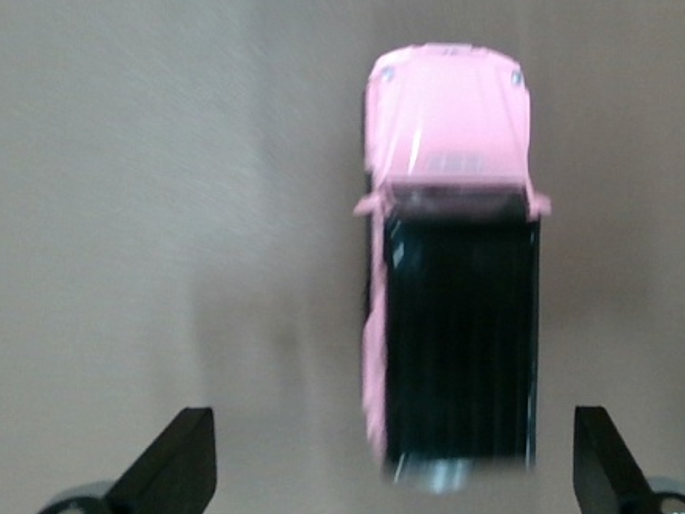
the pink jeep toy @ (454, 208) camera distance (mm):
138
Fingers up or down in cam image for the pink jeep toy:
up
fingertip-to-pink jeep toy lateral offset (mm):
right 15
